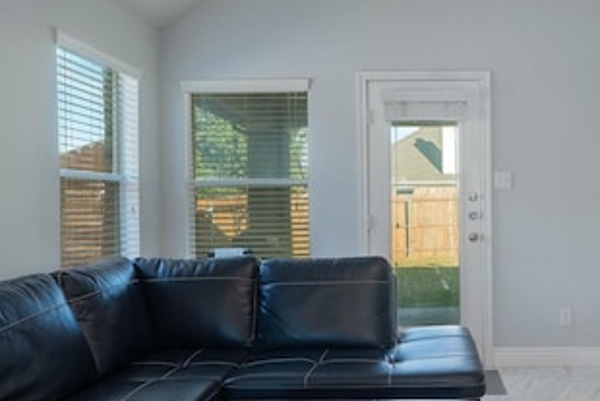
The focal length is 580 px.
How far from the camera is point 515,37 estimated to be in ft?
11.9

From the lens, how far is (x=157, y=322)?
3054mm

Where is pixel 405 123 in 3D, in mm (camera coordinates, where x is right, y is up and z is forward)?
(717, 520, 3828)

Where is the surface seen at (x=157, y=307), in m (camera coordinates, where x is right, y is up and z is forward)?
(-0.66, -0.52, 3.06)

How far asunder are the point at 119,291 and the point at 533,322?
2.49 m

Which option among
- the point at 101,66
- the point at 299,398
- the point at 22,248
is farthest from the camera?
the point at 101,66

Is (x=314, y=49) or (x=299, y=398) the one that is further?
(x=314, y=49)

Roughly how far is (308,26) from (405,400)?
2626mm

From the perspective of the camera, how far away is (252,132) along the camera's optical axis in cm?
408

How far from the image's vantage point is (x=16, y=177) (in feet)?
9.31

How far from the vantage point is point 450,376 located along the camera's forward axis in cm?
229

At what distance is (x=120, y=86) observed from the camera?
12.5 feet

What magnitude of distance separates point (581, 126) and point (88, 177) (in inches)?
116

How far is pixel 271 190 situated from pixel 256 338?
51.3 inches

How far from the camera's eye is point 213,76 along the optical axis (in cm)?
410

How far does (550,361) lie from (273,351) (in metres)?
1.92

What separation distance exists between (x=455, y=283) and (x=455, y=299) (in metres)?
0.11

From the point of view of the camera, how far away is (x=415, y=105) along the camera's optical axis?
3793mm

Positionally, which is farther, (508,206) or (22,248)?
(508,206)

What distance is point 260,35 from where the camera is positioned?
13.2ft

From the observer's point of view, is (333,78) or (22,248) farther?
(333,78)

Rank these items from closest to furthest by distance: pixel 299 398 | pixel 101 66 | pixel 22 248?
pixel 299 398 < pixel 22 248 < pixel 101 66

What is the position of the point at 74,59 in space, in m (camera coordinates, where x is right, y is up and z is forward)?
(-1.12, 0.73, 3.33)
